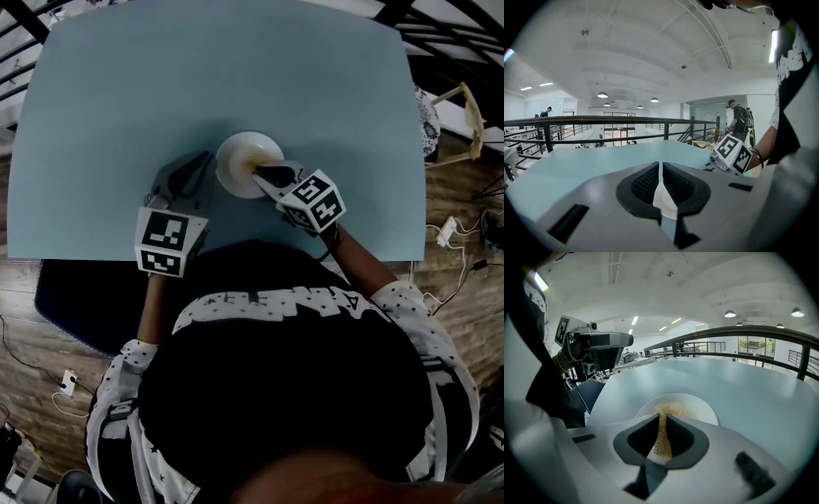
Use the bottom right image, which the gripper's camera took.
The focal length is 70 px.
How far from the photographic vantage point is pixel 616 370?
4.069ft

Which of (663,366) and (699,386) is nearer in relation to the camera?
(699,386)

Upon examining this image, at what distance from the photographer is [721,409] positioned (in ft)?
0.433

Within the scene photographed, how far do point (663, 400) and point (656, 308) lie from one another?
310.7 cm

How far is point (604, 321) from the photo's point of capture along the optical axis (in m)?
1.532

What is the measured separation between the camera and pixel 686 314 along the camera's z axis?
2.657m

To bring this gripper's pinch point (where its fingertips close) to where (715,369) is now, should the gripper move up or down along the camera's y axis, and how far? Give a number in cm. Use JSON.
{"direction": "up", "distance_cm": 9.1}

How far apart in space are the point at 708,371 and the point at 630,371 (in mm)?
563

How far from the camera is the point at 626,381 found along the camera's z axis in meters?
0.401

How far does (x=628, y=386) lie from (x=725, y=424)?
36.5 centimetres

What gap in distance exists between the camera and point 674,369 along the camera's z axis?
45.2 centimetres

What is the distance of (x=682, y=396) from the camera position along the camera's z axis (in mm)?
176

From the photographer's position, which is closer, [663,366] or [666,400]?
[666,400]

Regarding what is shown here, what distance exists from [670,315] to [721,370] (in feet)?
10.281

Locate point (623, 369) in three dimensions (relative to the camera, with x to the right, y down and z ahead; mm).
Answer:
(-780, -144, 1377)

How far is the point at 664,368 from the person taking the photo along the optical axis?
50.4cm

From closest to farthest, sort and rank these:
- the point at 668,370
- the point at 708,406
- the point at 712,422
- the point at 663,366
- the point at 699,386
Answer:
the point at 712,422 → the point at 708,406 → the point at 699,386 → the point at 668,370 → the point at 663,366

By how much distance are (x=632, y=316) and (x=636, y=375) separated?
2.545 m

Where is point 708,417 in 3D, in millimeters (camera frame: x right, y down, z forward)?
(84, 74, 114)

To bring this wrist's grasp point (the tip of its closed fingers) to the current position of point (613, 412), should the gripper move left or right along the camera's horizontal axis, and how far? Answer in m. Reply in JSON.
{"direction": "left", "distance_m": 0.135}

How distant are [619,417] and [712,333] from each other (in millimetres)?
843

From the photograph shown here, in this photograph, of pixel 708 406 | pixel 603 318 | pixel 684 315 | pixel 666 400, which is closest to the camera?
pixel 708 406

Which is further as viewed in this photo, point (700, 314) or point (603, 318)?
point (700, 314)

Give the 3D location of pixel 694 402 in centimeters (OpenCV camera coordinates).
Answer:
(7.1, 5.6, 15.3)

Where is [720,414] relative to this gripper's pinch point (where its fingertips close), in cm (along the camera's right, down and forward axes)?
(12.7, 2.5, 1.4)

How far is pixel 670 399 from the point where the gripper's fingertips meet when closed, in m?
0.075

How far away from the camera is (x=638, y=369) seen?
612 mm
